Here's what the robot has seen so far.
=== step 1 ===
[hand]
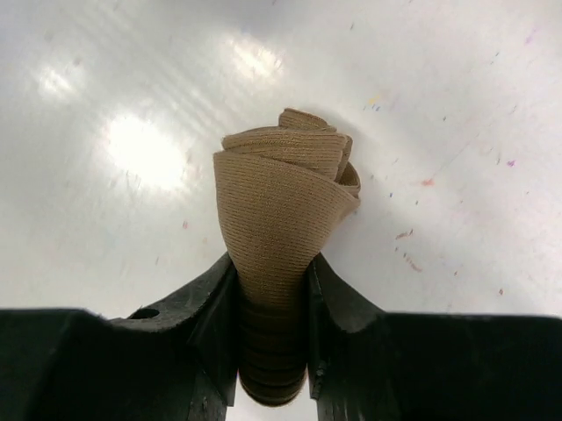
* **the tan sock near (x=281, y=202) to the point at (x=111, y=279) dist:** 11.0 centimetres
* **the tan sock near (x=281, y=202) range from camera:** 10.6 centimetres
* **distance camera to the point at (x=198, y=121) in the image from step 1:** 15.3 centimetres
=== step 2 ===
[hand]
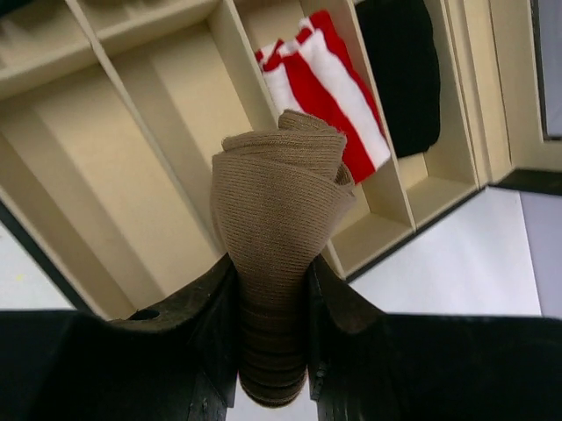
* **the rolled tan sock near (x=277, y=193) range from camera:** 10.4 centimetres
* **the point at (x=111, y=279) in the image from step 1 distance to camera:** 16.7 centimetres
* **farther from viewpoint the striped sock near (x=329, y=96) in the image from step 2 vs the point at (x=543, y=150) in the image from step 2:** the point at (x=543, y=150) in the image from step 2
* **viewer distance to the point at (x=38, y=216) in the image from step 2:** 14.5 centimetres
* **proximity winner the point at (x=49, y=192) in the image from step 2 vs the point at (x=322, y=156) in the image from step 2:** the point at (x=322, y=156) in the image from step 2
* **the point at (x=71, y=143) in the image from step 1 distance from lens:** 15.2 centimetres
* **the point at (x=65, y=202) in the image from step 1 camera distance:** 15.8 centimetres
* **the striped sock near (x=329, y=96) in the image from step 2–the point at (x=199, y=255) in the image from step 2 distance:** 11.9 centimetres
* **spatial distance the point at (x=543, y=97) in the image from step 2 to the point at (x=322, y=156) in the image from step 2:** 17.9 centimetres
